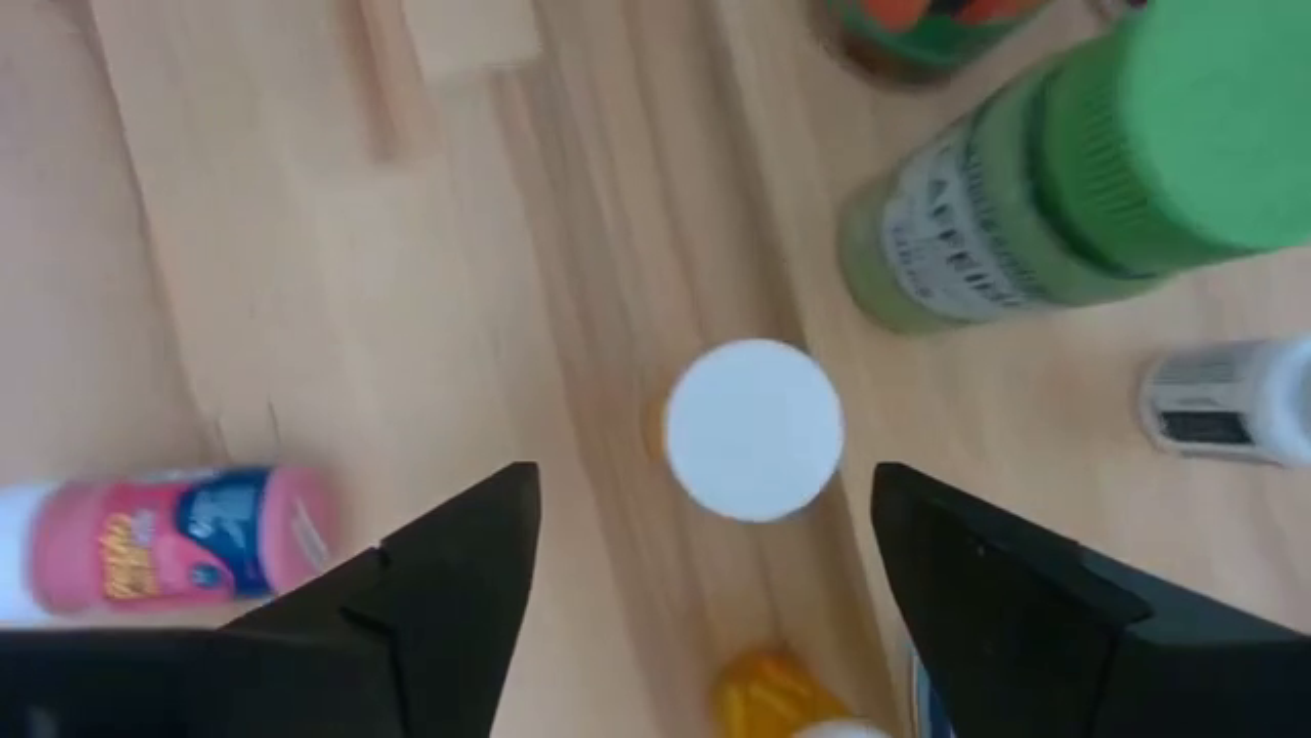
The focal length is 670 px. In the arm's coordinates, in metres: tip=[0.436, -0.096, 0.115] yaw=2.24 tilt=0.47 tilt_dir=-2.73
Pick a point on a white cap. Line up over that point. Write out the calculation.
White cap: pixel (756, 429)
Going straight down, the gripper lands at: (669, 470)
Offset right in the image ≈ 0.022 m
Offset up in the image ≈ 0.010 m
Image right, in the arm's axes = (cos(yaw), sin(yaw)) = (cos(2.24), sin(2.24)) = (-0.620, 0.784)
Image up, in the arm's axes = (-sin(yaw), cos(yaw)) = (-0.784, -0.620)
Move = offset right · image right + offset up · image up = 0.022 · (-0.620, 0.784) + 0.010 · (-0.784, -0.620) = (-0.021, 0.011) m
New position = tip + move = (0.436, -0.096) + (-0.021, 0.011) = (0.415, -0.085) m
Length of the move = √((-0.021)² + 0.011²) = 0.024 m
Lined up before the move (within 0.02 m)? 0.024 ≥ 0.02, so no
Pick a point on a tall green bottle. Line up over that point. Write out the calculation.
Tall green bottle: pixel (1084, 195)
Going straight down, the gripper lands at: (669, 470)
Offset right in the image ≈ 0.058 m
Offset up in the image ≈ 0.046 m
Image right, in the arm's axes = (cos(yaw), sin(yaw)) = (cos(2.24), sin(2.24)) = (-0.620, 0.784)
Image up, in the arm's axes = (-sin(yaw), cos(yaw)) = (-0.784, -0.620)
Move = offset right · image right + offset up · image up = 0.058 · (-0.620, 0.784) + 0.046 · (-0.784, -0.620) = (-0.072, 0.017) m
New position = tip + move = (0.436, -0.096) + (-0.072, 0.017) = (0.364, -0.079) m
Length of the move = √((-0.072)² + 0.017²) = 0.074 m
Lined up before the move (within 0.02 m)? 0.074 ≥ 0.02, so no
